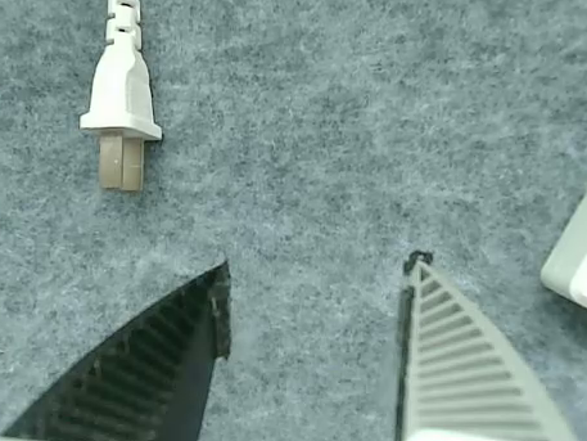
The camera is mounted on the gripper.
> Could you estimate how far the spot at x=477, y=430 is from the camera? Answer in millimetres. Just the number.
86
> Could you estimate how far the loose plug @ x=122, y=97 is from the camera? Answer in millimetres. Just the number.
142
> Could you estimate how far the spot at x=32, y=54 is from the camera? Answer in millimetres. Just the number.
159
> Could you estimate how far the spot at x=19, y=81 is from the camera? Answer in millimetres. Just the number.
160
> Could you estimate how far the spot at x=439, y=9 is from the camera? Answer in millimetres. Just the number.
157
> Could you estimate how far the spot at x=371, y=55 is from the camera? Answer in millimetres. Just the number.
158
